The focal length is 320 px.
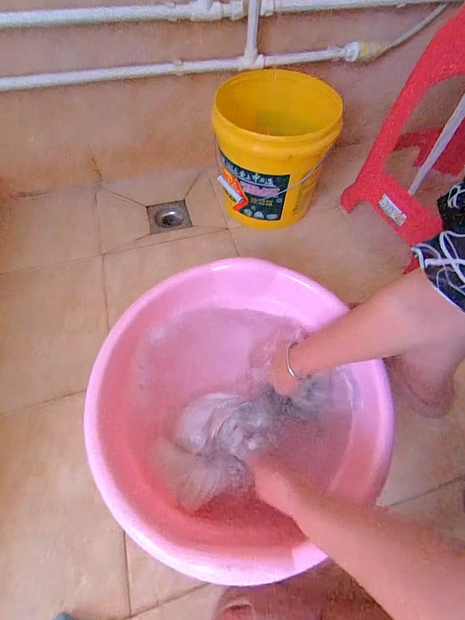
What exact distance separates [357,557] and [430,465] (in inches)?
12.92

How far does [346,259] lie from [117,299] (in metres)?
0.538

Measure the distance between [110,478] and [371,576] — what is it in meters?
0.275

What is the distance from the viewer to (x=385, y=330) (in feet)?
1.246

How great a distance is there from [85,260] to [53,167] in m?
0.250

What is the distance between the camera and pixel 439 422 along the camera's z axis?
1.911ft

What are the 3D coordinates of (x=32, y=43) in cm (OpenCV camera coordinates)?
(-37.9, -50.7, 55.8)

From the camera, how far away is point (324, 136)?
1.853 ft

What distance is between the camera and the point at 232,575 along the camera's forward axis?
1.144 ft

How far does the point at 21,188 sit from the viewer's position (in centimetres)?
74.7

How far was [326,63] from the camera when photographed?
0.709 meters

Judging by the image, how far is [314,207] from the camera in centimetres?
83.2

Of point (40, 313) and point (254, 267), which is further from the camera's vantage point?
point (40, 313)

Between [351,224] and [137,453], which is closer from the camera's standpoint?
[137,453]

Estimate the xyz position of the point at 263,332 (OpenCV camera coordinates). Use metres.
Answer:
(0.060, 0.037, 0.630)

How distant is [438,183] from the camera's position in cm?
61.7

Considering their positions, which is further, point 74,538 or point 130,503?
point 74,538

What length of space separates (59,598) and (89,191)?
768mm

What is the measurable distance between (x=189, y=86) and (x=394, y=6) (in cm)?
52.8

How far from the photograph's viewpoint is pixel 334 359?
17.39 inches

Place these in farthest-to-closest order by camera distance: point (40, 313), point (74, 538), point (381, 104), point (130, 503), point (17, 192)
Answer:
point (381, 104)
point (17, 192)
point (40, 313)
point (74, 538)
point (130, 503)

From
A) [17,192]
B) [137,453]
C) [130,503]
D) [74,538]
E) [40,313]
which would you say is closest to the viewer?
[130,503]

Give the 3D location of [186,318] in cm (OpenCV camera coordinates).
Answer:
(-7.9, 0.9, 57.6)
